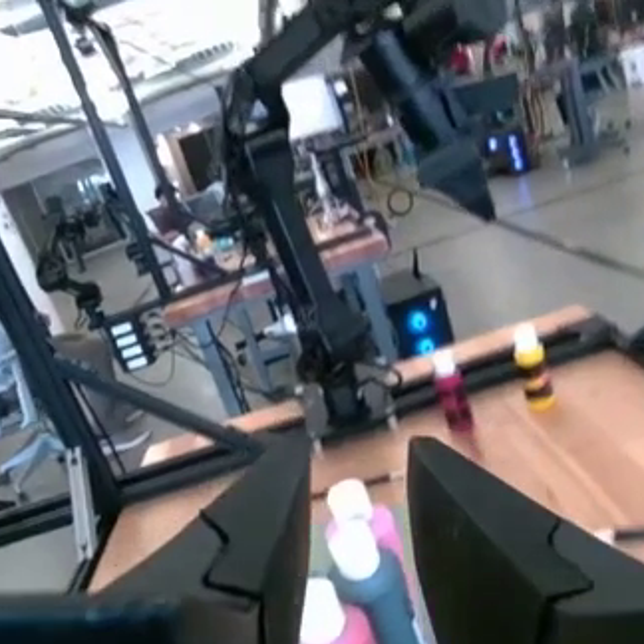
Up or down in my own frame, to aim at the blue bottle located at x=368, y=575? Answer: Down.
